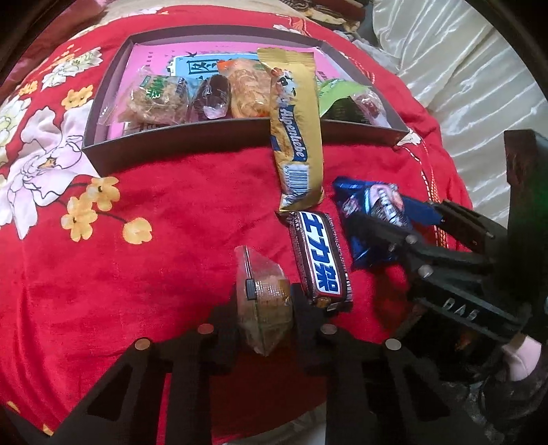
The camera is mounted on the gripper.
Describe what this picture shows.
Black robot grippers reach over a floral cloth where several wrapped snacks lie near an open box holding more of them.
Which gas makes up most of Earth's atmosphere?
Nitrogen makes up most of Earth's atmosphere.
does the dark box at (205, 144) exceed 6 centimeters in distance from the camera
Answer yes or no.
Yes
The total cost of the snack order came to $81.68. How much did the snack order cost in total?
The snack order cost $81.68 in total.
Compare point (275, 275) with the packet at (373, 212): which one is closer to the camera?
Point (275, 275)
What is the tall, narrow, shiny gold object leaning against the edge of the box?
It is a wrapped packet that looks like a snack.
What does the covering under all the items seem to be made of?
Fabric
